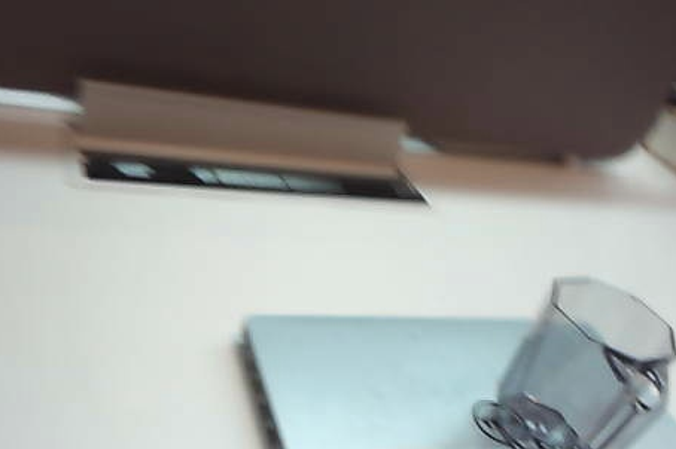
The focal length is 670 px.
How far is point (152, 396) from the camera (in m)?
0.430
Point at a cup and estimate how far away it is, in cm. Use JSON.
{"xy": [585, 382], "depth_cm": 39.8}
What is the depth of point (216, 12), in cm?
66.3
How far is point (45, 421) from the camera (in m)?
0.393
